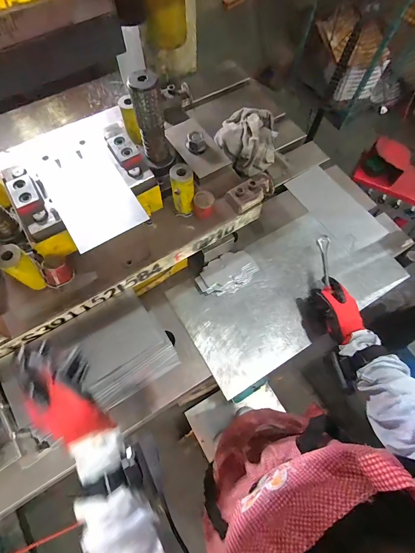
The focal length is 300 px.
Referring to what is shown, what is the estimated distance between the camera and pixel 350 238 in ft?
2.385

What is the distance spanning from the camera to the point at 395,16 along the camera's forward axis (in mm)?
1634

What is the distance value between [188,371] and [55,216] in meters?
0.381

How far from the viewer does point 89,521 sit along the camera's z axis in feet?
1.113

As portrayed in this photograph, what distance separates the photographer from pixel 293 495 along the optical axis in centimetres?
26.5

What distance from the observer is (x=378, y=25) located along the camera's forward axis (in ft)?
5.758

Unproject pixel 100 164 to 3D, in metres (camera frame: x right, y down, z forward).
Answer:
(-0.190, -0.198, 0.527)

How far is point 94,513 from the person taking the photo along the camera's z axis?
0.341 metres

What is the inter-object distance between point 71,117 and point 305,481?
1338 millimetres

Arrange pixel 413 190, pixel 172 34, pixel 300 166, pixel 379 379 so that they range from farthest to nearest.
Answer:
1. pixel 413 190
2. pixel 300 166
3. pixel 379 379
4. pixel 172 34

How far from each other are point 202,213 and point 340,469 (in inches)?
17.15

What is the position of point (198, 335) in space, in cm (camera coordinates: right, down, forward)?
(-1.9, 12.4, 62.9)

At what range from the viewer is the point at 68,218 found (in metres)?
0.483

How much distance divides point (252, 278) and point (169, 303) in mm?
193

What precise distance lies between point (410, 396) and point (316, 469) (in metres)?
0.251

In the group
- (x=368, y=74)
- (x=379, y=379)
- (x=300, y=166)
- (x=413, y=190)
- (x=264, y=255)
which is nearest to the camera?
(x=379, y=379)

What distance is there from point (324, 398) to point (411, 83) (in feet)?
7.647

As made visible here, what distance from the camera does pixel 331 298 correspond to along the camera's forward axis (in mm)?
570

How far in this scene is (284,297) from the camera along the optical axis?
0.660m

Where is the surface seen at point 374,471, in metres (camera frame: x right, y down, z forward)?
(0.126, 0.147, 0.223)

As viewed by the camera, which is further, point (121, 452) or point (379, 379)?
point (379, 379)

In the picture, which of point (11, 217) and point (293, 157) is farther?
point (293, 157)

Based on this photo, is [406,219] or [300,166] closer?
[300,166]
